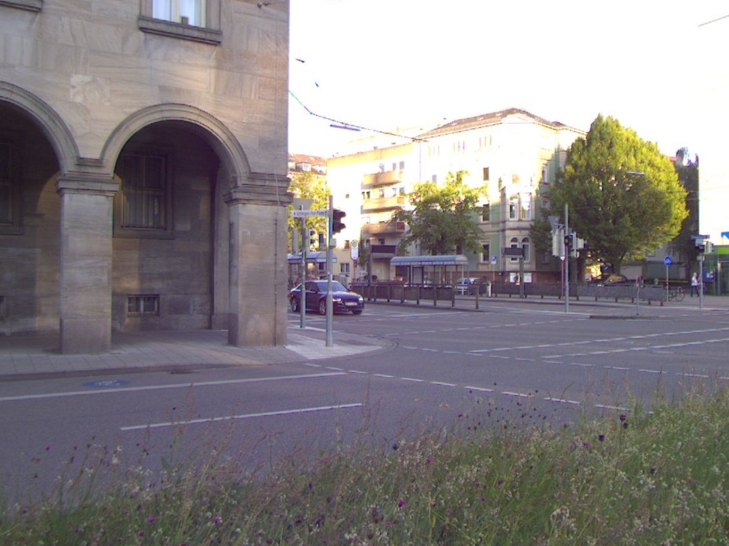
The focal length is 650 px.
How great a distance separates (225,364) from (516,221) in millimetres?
53829

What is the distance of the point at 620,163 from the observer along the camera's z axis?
5591cm

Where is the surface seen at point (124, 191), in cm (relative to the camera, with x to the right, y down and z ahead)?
(-627, -204, 1697)

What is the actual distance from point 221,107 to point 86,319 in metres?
5.20

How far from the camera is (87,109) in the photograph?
13.0 metres

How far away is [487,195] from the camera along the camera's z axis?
65094 millimetres

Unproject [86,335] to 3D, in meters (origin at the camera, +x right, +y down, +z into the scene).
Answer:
(-5.55, 1.19, 12.99)

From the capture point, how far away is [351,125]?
32.2 metres

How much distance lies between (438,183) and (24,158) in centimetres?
5108

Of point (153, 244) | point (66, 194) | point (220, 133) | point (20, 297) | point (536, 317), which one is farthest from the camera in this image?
point (536, 317)

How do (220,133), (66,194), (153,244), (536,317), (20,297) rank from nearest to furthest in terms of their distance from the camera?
(66,194) < (220,133) < (20,297) < (153,244) < (536,317)

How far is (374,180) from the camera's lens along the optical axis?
76.4 meters

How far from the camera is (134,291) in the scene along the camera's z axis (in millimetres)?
16896

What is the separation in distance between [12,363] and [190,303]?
6.52m

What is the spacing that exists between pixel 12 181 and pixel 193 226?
4.42 metres

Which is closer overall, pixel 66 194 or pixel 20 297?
pixel 66 194

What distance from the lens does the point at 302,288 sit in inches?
856

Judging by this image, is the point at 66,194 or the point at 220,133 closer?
the point at 66,194

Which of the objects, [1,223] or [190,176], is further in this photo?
[190,176]

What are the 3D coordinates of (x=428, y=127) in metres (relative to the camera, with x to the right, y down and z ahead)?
(6.87, -15.19, 70.96)

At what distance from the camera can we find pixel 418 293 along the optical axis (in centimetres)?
3370

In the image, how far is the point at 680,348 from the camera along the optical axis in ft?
47.7

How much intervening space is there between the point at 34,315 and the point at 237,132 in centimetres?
652
